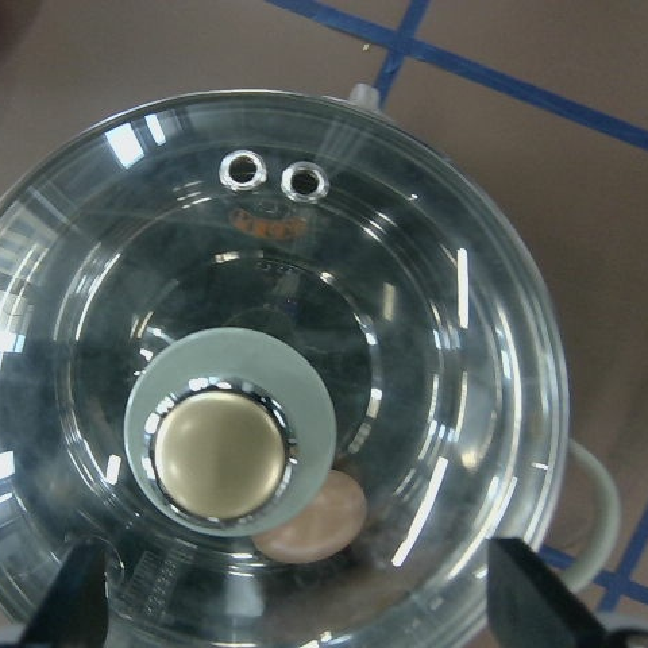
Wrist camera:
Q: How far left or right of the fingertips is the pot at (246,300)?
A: Left: 1.2 cm.
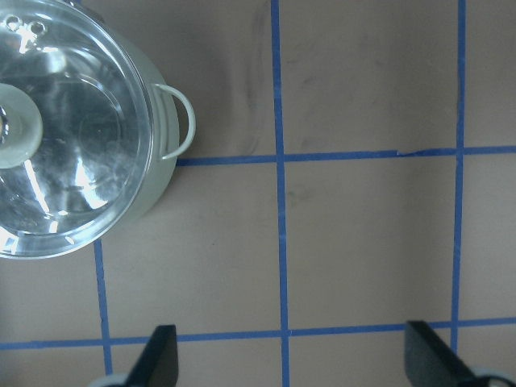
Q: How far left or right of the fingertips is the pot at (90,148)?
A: Left: 21.0 cm.
